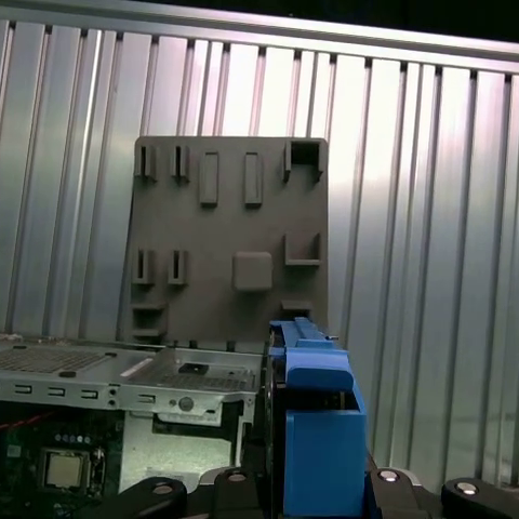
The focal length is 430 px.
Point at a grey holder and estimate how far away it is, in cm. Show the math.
Location: (228, 233)
Edge pixels: (224, 137), (224, 341)
Size in pixels = 341 − 137 = 204 px
True size ≈ 21.6 cm
Depth = focal length × true size ÷ size in pixels = 430 × 21.6 ÷ 204 = 45.5 cm
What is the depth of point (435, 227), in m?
0.47
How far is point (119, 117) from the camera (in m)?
0.47
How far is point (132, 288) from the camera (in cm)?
44.6
